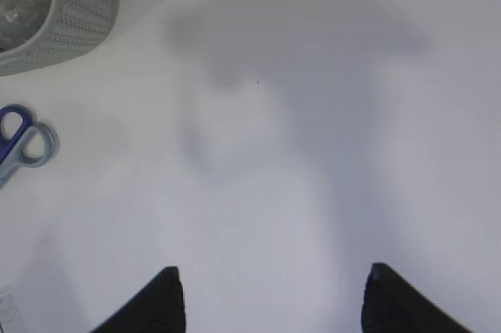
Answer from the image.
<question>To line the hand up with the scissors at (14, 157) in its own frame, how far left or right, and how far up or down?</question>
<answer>left: 0.196 m, down: 0.041 m</answer>
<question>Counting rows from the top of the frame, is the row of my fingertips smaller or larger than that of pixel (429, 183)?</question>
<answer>larger</answer>
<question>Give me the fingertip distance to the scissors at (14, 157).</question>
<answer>about 0.294 m</answer>
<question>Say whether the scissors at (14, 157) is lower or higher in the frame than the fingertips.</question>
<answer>higher</answer>
